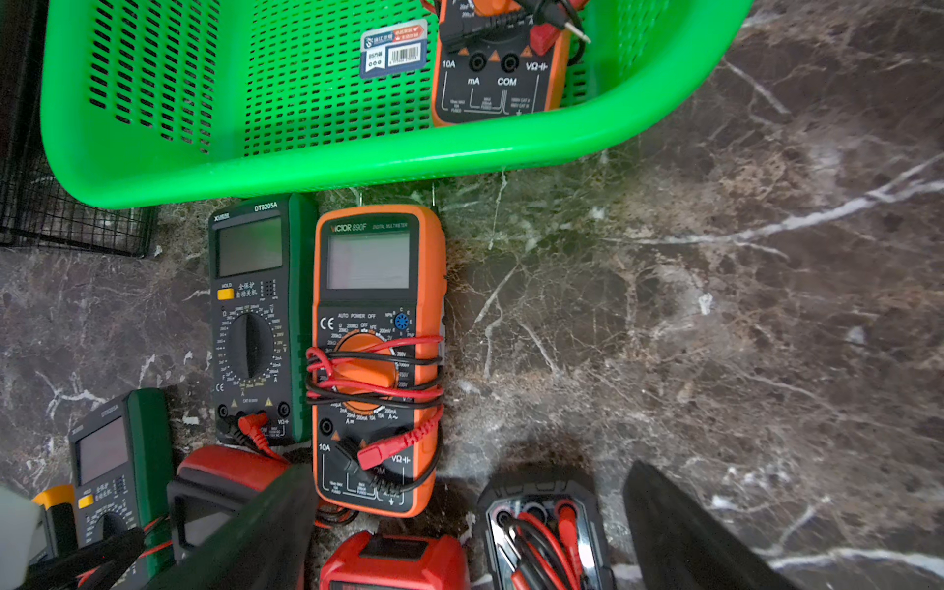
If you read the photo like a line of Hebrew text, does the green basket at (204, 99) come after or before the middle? After.
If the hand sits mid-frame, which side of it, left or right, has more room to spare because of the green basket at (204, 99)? Right.
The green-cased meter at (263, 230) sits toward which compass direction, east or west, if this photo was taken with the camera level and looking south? East.
